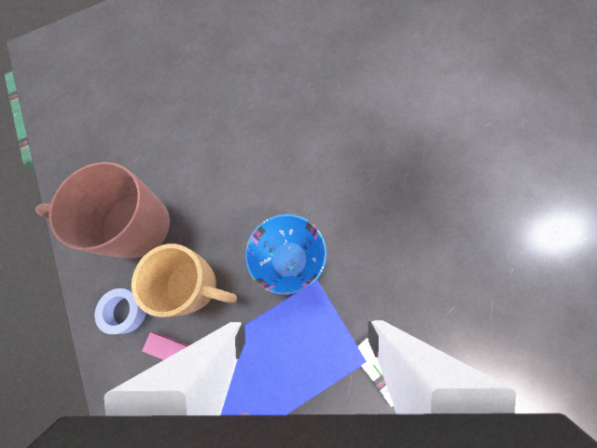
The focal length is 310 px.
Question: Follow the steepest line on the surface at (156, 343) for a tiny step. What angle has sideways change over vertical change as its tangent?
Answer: 90 degrees

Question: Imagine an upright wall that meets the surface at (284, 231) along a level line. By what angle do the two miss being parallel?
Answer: 35 degrees

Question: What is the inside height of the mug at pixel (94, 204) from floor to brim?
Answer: 7.2 cm

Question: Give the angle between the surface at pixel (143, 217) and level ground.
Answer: 87 degrees

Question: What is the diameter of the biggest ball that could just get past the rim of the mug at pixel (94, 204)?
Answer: 9.3 cm

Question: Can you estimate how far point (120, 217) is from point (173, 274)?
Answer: 10.9 cm

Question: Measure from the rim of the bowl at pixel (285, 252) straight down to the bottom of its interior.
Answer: 3.6 cm

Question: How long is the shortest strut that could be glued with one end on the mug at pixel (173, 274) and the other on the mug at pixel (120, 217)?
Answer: 2.6 cm

